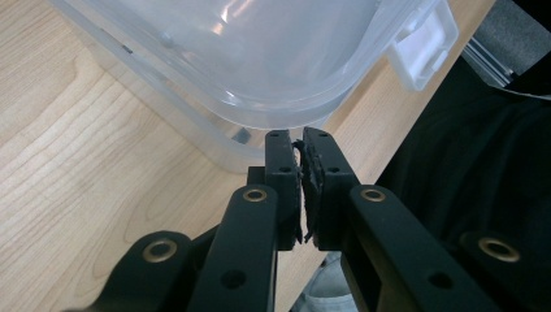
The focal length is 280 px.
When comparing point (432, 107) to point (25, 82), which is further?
point (432, 107)

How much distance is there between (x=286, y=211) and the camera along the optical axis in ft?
0.28

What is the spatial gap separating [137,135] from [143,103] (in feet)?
0.09

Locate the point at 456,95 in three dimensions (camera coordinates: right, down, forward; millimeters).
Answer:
(247, -83, 382)

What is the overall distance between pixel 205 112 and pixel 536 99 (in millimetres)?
391

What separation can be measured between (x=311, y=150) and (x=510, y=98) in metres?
0.44

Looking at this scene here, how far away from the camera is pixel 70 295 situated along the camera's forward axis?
192mm

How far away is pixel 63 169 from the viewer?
8.11 inches

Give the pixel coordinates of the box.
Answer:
[259,59]

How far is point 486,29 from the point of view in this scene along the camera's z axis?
1189 mm

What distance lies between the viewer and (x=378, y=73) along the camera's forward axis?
281 millimetres

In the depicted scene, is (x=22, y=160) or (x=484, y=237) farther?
(x=22, y=160)

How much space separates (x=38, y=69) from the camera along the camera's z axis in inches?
8.52

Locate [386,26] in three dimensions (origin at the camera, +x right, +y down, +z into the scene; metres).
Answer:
(0.070, -0.082, 0.178)

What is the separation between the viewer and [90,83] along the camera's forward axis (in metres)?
0.22

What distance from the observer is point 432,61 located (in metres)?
0.21

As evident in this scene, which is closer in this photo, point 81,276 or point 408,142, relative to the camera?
point 81,276

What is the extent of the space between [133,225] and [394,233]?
0.656ft
